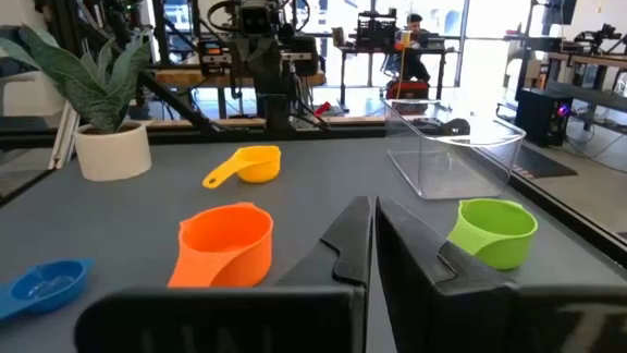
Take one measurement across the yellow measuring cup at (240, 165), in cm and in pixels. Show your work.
Actual span ≈ 10.5 cm
Edges: (215, 169), (280, 161)
Span in the image = √((280 - 215)² + (169 - 161)²) = 65 px
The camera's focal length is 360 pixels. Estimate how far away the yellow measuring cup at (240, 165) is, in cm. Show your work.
Depth = focal length × actual span / span in the image = 360 × 10.5 / 65 = 58.2 cm
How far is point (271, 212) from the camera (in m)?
0.50
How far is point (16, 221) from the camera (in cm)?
45.6
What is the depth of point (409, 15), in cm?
422.8
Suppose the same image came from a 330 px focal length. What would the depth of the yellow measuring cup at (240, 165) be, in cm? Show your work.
Depth = focal length × actual span / span in the image = 330 × 10.5 / 65 = 53.3 cm
